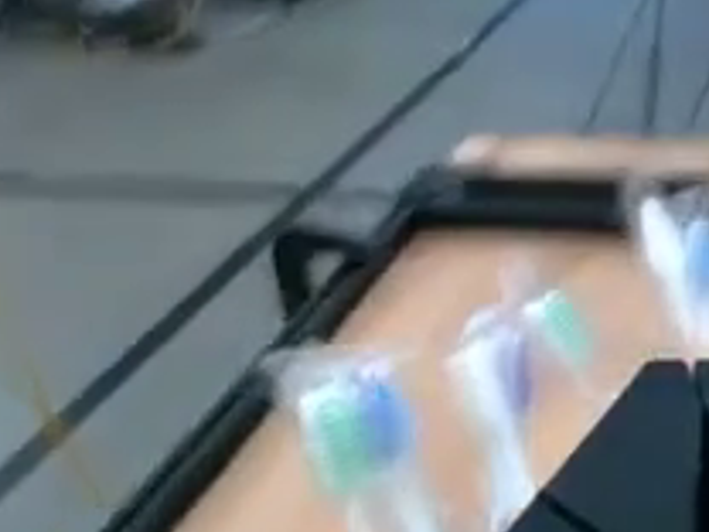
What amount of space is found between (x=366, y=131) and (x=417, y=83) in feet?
1.342

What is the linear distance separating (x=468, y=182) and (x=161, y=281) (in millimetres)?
1953

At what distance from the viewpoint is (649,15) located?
3.978 m

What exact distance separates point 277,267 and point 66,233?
2.362m

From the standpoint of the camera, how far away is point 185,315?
2566mm

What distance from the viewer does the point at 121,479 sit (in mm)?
2061

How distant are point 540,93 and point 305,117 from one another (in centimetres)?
75.4

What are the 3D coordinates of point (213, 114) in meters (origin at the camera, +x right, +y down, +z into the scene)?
(-0.441, -0.497, 3.732)

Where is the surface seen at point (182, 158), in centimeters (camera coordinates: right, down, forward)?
(-49.0, -32.2, 342.2)

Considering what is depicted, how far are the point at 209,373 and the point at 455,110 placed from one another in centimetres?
143.3

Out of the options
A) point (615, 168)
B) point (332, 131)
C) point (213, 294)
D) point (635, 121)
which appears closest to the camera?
point (615, 168)

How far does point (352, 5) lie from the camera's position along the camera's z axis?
15.596 feet

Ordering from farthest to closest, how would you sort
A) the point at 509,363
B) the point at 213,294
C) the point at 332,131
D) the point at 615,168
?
1. the point at 332,131
2. the point at 213,294
3. the point at 615,168
4. the point at 509,363

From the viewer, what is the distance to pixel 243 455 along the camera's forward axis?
2.060 ft

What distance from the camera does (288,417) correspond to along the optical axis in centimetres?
65.3

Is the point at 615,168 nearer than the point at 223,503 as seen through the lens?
No

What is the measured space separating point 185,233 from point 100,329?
1.486 ft

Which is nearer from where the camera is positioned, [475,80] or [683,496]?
[683,496]

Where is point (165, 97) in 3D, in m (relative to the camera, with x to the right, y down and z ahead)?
(-0.630, -0.586, 3.980)

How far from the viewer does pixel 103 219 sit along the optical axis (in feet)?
10.236

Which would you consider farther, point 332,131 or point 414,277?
point 332,131

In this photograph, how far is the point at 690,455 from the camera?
0.080 m

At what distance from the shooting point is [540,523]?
7.2 cm
